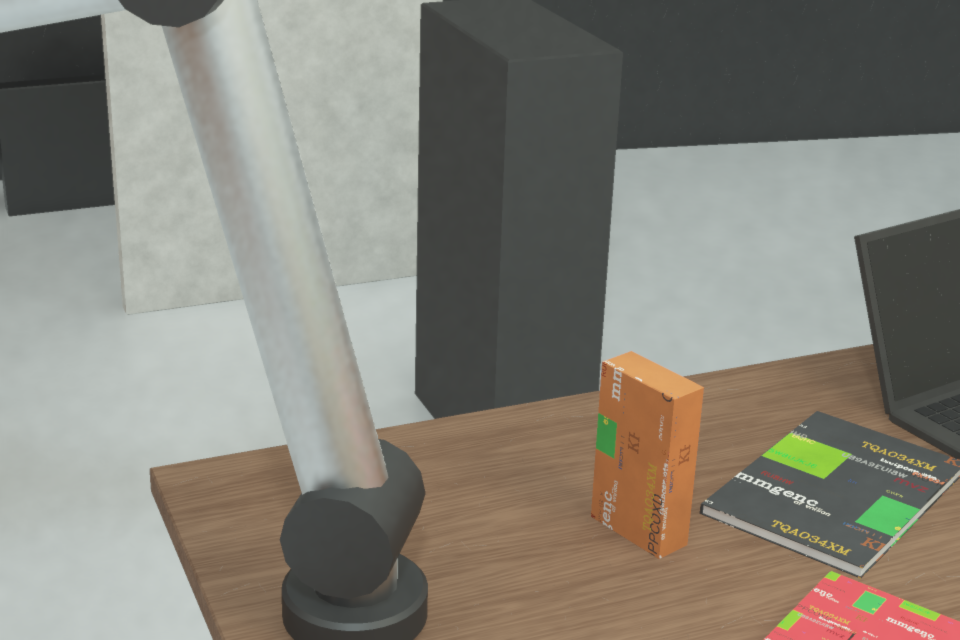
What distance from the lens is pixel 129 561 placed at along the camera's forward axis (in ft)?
9.32

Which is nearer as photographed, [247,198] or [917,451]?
[247,198]

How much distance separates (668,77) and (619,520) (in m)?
3.72

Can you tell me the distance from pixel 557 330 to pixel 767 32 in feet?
7.70

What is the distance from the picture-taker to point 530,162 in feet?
9.26

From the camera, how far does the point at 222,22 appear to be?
1.08m

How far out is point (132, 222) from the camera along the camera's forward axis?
3.70 metres

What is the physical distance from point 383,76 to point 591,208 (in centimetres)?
106.2

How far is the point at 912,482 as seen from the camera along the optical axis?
151.2 centimetres

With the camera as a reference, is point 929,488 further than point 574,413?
No

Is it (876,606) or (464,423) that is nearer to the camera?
(876,606)

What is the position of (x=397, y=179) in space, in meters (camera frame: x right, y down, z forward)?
(-0.209, -0.357, 3.926)

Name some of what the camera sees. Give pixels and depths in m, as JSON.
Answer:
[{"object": "book", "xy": [834, 492], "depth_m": 1.491}]

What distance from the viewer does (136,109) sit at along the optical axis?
3.59 meters

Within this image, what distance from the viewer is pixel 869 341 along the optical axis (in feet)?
12.44

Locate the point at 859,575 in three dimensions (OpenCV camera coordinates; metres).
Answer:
(0.339, 0.228, 1.383)

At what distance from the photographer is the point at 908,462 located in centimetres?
154.8

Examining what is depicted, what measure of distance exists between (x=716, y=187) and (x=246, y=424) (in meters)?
1.99
